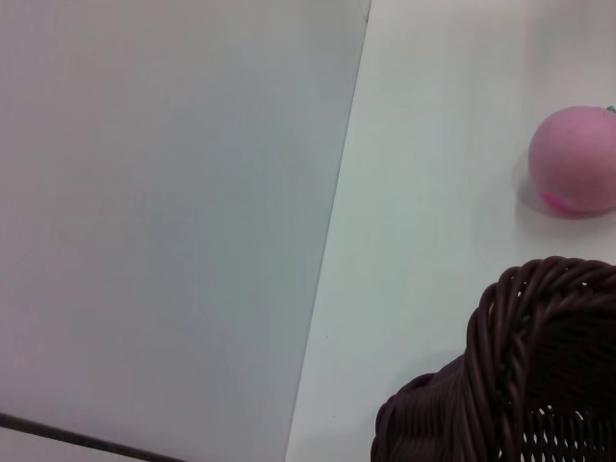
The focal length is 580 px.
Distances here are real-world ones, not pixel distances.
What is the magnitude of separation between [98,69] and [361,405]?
0.828 feet

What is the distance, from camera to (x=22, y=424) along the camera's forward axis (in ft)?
0.68

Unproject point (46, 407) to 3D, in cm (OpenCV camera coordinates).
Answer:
(-9.2, 6.3, 21.4)

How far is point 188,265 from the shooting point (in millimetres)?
295

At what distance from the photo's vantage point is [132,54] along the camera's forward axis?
267 mm

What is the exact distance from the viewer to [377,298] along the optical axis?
406mm

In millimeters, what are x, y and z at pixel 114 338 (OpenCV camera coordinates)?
(-78, 44, 246)

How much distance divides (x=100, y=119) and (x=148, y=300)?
0.08 metres

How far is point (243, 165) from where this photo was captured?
1.134 feet

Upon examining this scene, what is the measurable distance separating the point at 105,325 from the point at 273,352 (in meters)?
0.14

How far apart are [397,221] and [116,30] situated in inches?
9.46

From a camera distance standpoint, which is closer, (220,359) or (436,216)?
(220,359)

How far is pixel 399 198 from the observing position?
436 mm

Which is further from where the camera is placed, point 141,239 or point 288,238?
point 288,238

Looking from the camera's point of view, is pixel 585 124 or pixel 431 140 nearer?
pixel 585 124

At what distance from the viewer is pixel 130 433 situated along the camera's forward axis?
0.812ft

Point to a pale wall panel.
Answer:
[165, 213]

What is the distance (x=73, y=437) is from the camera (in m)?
0.23
